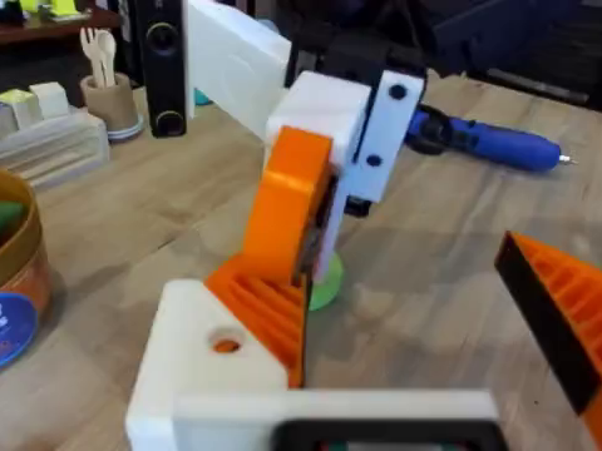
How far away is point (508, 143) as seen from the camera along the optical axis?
0.602m

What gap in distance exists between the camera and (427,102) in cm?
79.5

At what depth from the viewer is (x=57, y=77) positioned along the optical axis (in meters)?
2.875

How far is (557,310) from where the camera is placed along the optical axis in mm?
126

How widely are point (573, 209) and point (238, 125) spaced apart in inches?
17.44

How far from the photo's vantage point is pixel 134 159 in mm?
551

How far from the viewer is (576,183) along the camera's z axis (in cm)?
60.8

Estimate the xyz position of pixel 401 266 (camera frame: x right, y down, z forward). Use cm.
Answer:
(9.7, 3.9, 44.2)

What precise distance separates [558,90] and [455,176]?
3.953ft

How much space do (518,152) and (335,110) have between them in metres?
0.509

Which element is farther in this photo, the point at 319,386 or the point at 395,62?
the point at 319,386

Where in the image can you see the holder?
[112,105]

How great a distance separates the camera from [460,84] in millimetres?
882

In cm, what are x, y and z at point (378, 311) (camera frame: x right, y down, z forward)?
(6.5, 7.3, 39.0)

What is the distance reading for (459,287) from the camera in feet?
1.394

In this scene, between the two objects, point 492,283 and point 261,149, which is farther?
point 261,149

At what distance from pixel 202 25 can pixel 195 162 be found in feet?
1.002

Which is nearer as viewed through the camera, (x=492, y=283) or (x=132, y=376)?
(x=132, y=376)
